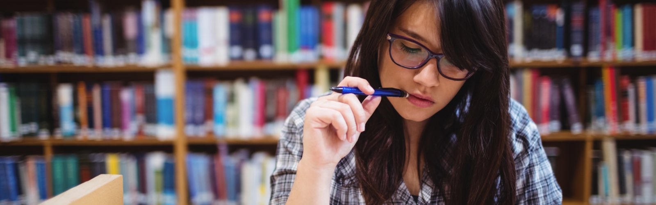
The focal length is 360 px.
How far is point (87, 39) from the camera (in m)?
1.84
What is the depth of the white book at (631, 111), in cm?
175.2
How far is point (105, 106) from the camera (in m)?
1.87
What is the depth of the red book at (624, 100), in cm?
174.7
